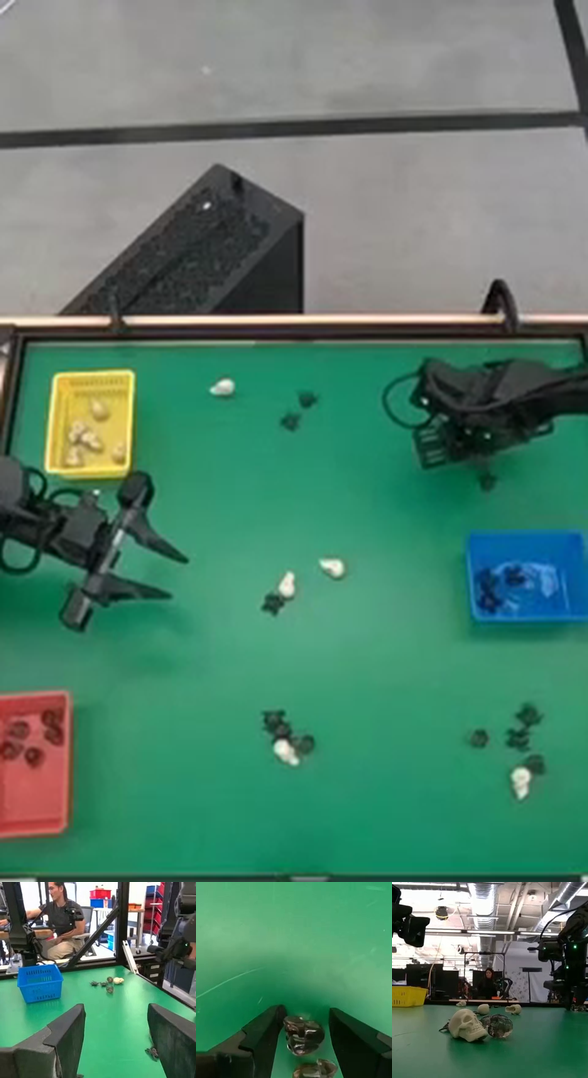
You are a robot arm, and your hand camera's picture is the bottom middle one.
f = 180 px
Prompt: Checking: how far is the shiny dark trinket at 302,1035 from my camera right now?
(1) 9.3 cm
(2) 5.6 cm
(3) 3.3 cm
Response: 1

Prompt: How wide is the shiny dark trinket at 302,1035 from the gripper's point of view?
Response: 2.0 cm

